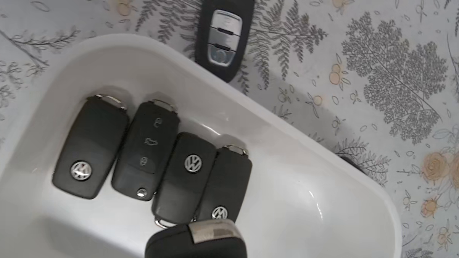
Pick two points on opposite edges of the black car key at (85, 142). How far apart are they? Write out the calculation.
True size ≈ 3.2 cm
Edges: (68, 135), (115, 155)
Size in pixels = √((115 − 68)² + (155 − 135)²) = 51 px
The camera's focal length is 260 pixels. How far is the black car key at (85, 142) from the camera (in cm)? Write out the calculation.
Distance from the camera = focal length × true size ÷ size in pixels = 260 × 3.2 ÷ 51 = 16.3 cm
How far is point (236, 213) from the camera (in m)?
0.197
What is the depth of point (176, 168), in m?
0.185
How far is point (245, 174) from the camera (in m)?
0.199
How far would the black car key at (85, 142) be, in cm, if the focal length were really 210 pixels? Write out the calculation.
Distance from the camera = focal length × true size ÷ size in pixels = 210 × 3.2 ÷ 51 = 13.2 cm
